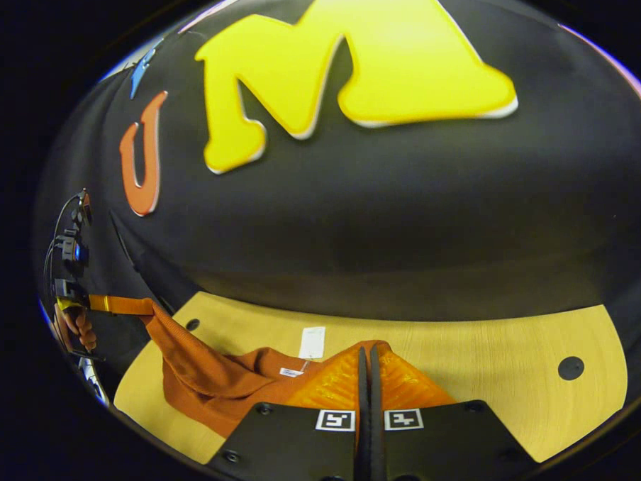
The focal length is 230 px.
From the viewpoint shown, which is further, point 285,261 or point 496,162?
point 285,261

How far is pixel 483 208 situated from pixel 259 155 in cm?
24.6

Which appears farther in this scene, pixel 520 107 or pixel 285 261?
pixel 285 261

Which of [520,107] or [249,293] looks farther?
[249,293]

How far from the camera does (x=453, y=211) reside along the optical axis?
184mm

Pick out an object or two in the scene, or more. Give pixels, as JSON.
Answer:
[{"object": "tabletop", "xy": [571, 368]}, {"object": "garment", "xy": [218, 382]}]

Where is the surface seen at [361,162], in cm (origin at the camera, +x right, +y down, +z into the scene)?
(3.5, -8.2, 19.6)

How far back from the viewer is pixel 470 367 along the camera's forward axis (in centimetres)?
23.1

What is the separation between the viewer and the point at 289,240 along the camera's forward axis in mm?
302

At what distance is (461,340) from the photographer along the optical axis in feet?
0.927

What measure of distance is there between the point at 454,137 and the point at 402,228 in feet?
0.378

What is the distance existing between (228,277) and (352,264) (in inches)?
12.27

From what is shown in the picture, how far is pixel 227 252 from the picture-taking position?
39.4 centimetres

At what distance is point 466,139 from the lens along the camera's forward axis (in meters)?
0.141

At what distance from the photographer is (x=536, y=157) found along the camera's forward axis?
114 mm

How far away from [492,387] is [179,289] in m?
0.888

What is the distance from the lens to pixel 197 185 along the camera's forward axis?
333 millimetres

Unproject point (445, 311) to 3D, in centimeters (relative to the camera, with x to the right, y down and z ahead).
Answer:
(19.0, 12.6, 29.8)
